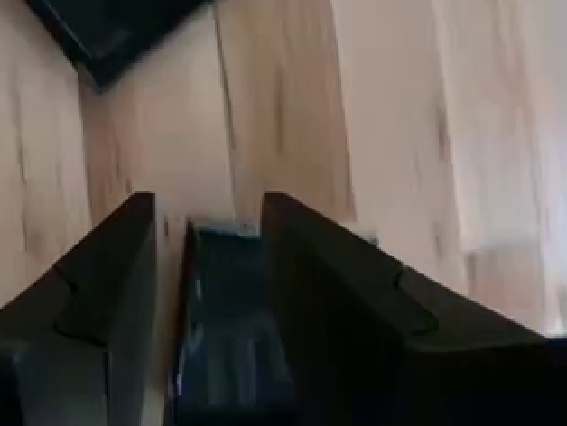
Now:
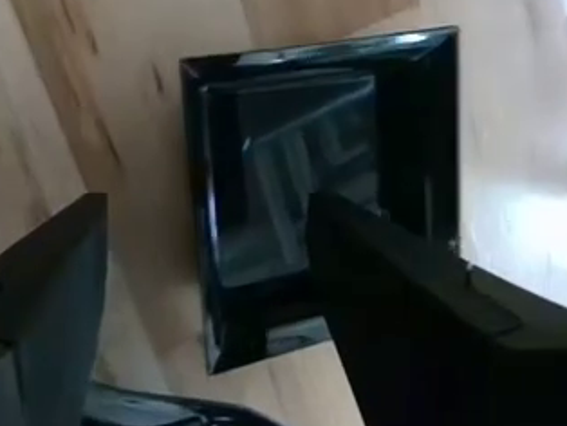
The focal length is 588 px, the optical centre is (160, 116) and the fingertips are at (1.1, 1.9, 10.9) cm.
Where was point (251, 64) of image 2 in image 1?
[229, 232]
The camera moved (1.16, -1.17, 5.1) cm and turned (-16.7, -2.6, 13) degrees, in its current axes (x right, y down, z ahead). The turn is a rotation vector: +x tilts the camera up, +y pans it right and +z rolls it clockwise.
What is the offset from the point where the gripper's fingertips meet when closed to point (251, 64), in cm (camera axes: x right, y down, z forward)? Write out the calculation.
Match in image 1: (229, 232)
Lens distortion: small
Without the rotation = (229, 232) rotated by (16.7, 2.6, -13) degrees = (260, 39)
Shift in y = 39 - 64 = -25 px
Pixels from centre = 39 - 116 = -77 px
Depth = (focal length × move down - pixels from centre × move ahead) / shift = (588 × (-1.17) - (-77) × 5.1) / (-25) = (-687.96 - (-392.7)) / (-25) = -295.26 / (-25) = 11.8 cm
Right of the camera = (x - centre x) × depth / focal length = (251 - 160) × 11.8 / 588 = 1.8 cm
Down from the camera = (y - centre y) × depth / focal length = (64 - 116) × 11.8 / 588 = -1.0 cm
From the fingertips = (right, down, depth) - fingertips = (1.8, -1.0, 11.8) - (1.1, 1.9, 10.9) = (0.7, -2.9, 0.9) cm
Between the fingers? no
